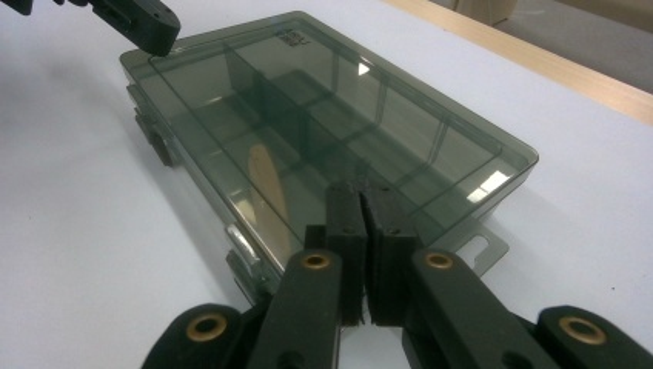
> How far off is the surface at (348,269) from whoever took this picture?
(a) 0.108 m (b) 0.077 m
(b) 0.077 m
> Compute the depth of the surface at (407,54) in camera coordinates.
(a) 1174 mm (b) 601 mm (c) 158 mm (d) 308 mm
(d) 308 mm
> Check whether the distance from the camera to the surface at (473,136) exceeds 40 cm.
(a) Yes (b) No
(b) No
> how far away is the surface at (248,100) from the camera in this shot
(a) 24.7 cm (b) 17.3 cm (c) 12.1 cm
(a) 24.7 cm
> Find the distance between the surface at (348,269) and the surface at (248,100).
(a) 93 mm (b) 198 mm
(b) 198 mm
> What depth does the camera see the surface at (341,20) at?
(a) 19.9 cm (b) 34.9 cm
(b) 34.9 cm
